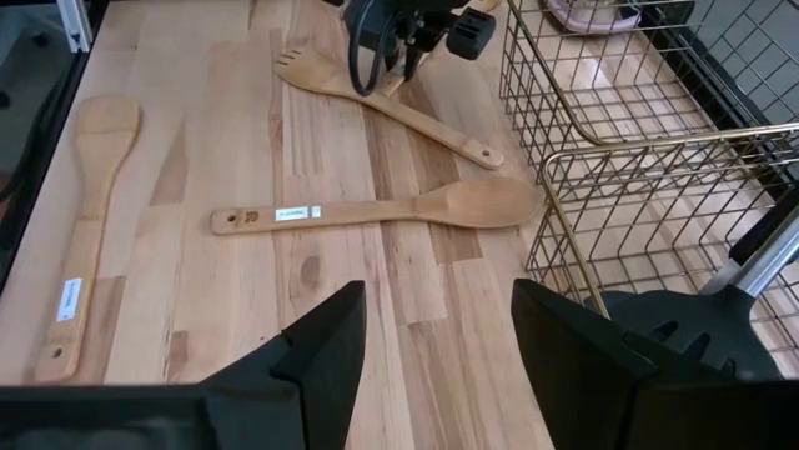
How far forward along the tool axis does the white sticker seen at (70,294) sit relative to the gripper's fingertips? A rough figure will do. roughly 188 mm
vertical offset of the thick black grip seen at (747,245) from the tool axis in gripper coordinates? 70 mm down
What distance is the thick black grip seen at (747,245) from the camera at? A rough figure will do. roughly 316 mm
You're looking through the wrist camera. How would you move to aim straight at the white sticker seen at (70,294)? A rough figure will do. 285 mm left; 111 mm down
